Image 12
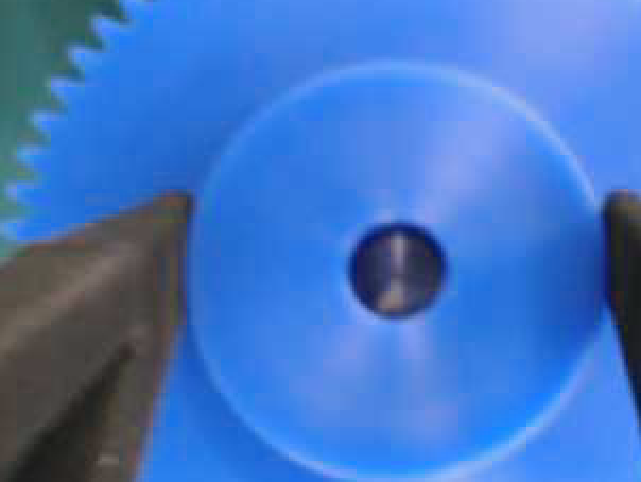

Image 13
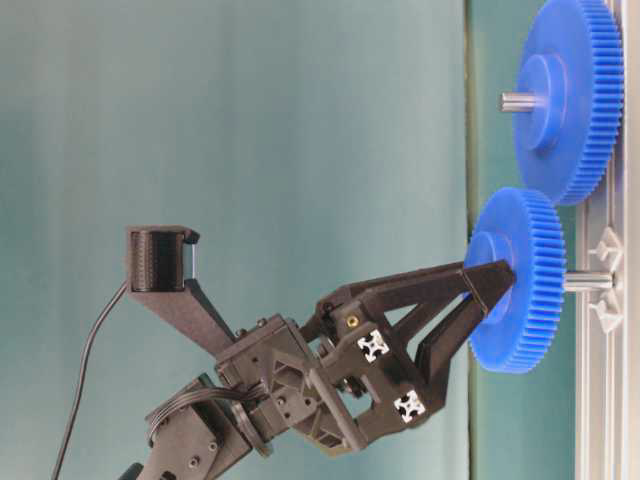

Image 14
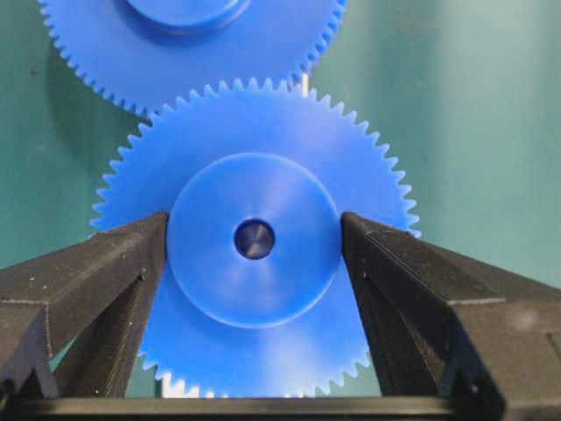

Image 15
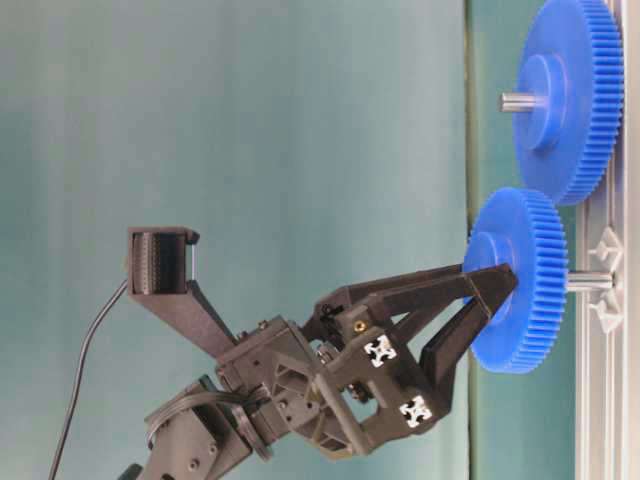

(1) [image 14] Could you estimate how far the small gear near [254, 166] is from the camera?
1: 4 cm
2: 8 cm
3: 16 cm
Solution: 3
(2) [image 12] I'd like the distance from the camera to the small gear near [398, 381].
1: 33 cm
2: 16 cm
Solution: 2
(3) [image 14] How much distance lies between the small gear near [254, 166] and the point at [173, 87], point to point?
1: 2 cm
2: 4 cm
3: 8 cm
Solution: 2
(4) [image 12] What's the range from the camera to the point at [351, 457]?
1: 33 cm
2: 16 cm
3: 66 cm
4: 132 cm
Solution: 2
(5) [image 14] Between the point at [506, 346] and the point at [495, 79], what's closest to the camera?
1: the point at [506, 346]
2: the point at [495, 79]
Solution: 1
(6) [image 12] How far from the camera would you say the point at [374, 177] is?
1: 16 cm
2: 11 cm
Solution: 1
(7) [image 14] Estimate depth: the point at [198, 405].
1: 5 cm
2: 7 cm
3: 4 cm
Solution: 2
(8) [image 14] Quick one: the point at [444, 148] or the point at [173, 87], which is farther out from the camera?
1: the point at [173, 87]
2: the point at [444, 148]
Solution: 2
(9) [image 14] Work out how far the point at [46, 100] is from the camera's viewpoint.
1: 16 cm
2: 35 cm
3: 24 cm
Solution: 3
